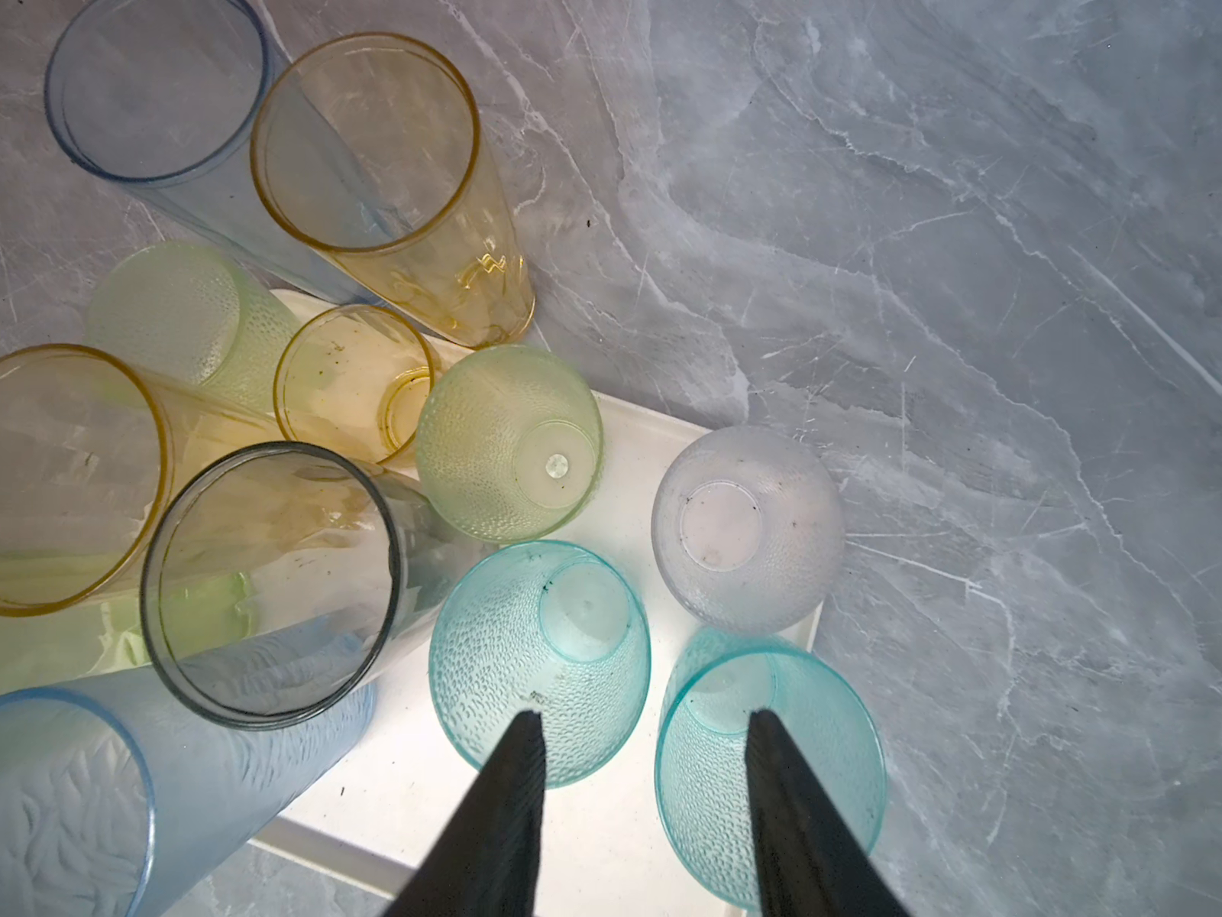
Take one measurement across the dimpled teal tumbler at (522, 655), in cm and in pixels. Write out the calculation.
Actual size: about 8.0 cm
Opposite edges: (434, 632), (648, 689)
Size in pixels = sqrt((648 - 434)^2 + (689 - 632)^2) = 221 px
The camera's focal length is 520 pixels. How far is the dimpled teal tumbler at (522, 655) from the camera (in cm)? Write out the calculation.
Distance from the camera = focal length * actual size / size in pixels = 520 * 8.0 / 221 = 18.8 cm
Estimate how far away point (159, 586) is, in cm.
16.5
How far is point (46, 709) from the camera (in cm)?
16.4
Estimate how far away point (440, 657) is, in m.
0.186
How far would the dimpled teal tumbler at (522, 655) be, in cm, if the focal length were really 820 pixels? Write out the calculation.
Distance from the camera = focal length * actual size / size in pixels = 820 * 8.0 / 221 = 29.7 cm
